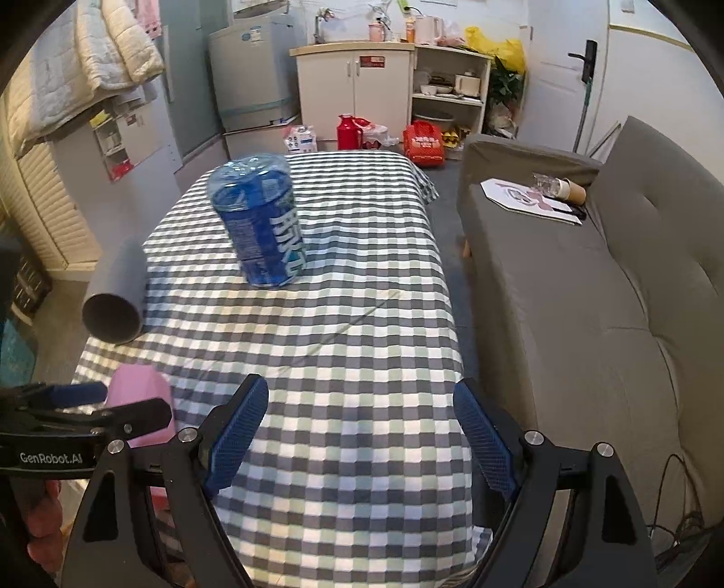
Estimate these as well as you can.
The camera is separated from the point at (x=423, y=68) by 1.348 meters.
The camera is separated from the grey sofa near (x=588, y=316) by 0.468 meters.
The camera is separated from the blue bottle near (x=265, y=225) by 0.200 meters.
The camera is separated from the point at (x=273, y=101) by 1.369 meters.
